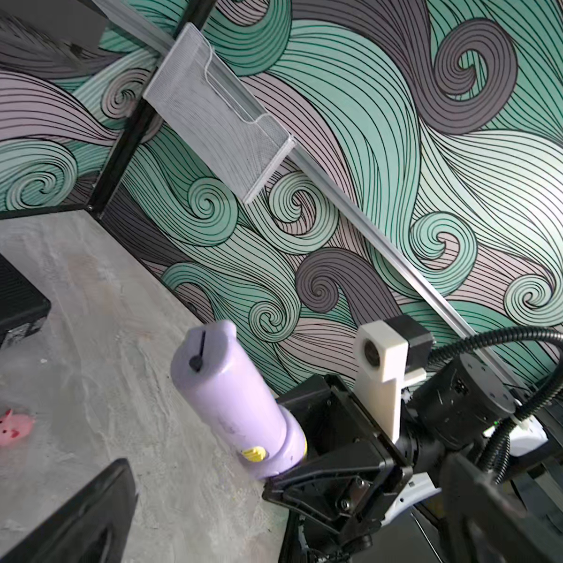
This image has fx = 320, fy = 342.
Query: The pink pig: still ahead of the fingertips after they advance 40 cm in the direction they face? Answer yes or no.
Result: No
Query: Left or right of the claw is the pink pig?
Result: Left
